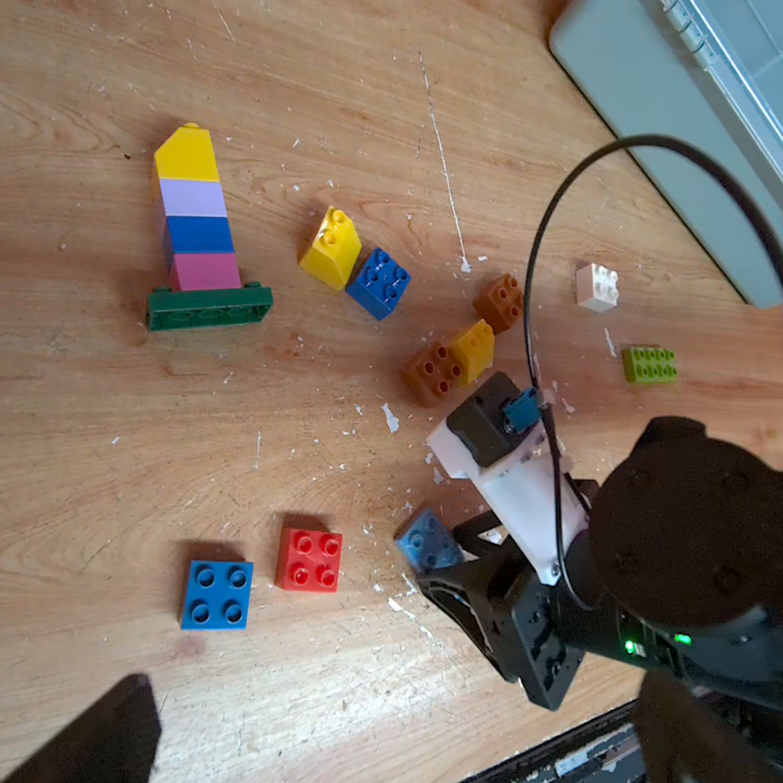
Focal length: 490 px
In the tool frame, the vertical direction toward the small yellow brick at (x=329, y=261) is up.
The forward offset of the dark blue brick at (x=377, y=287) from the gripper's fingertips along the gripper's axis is 10.5 inches.
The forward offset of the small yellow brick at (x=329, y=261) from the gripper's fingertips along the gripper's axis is 10.1 inches.
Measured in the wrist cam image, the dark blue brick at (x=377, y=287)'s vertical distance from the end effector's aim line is 0.6 inches up.
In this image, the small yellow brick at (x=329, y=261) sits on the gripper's left.
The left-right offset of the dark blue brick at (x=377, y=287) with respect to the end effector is 0.4 inches to the left.
